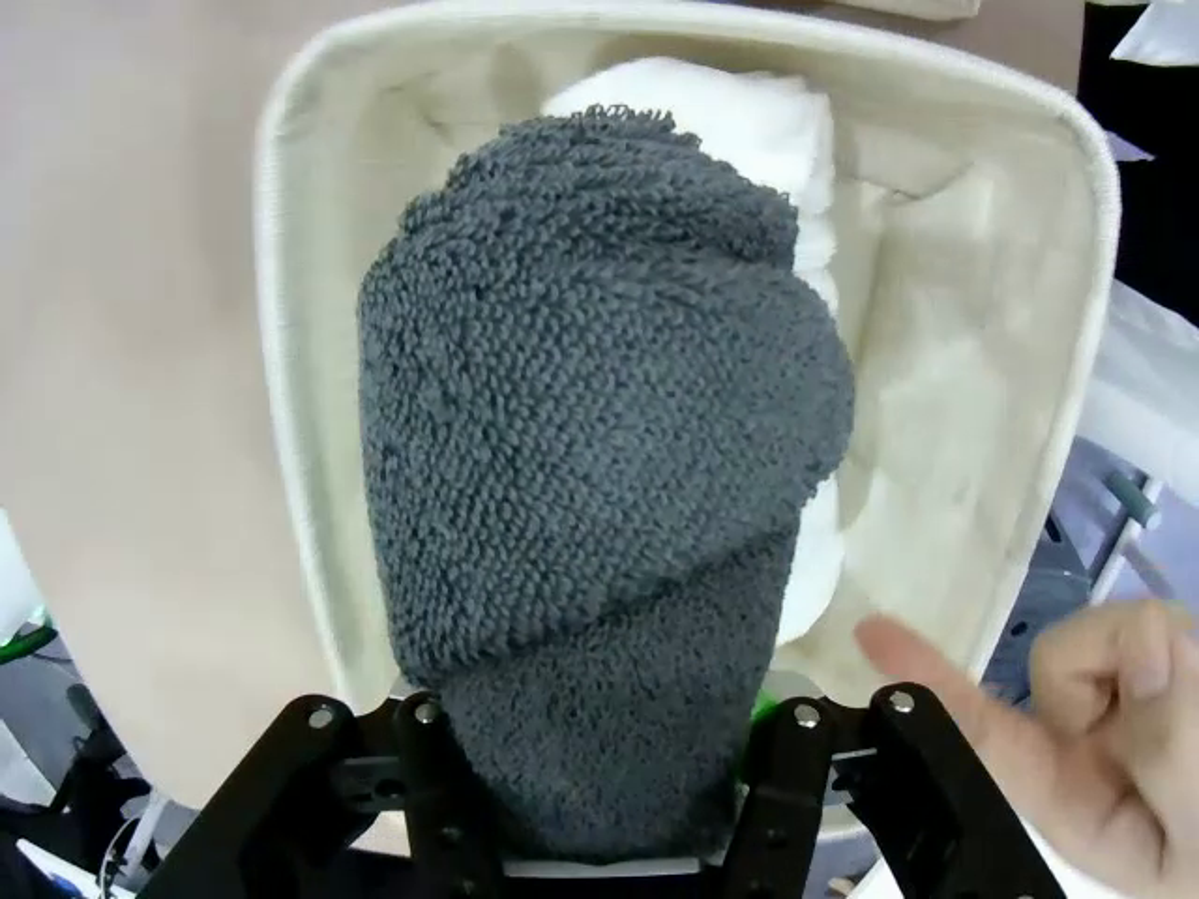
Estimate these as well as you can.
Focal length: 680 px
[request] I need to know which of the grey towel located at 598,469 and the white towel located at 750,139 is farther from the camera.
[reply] white towel
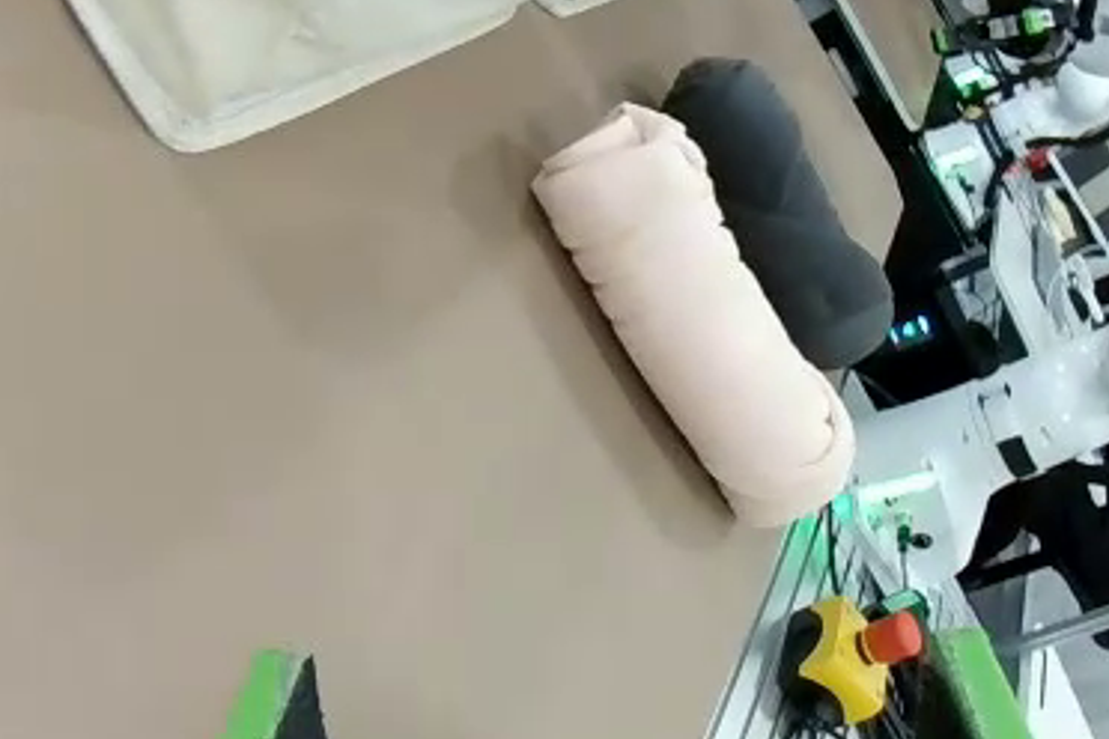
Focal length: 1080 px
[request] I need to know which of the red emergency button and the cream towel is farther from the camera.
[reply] red emergency button
